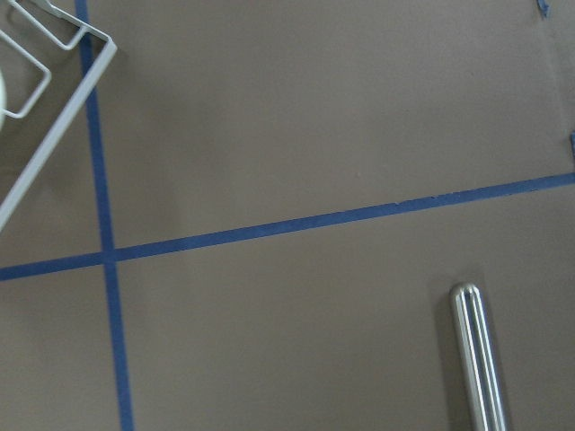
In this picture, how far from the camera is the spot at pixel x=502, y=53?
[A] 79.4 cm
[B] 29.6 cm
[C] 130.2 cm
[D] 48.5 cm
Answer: [B] 29.6 cm
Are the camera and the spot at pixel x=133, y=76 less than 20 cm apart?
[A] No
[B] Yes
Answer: [A] No
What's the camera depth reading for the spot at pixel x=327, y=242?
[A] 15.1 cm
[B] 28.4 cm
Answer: [B] 28.4 cm
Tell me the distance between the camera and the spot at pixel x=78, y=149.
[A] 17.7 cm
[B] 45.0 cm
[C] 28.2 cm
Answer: [C] 28.2 cm
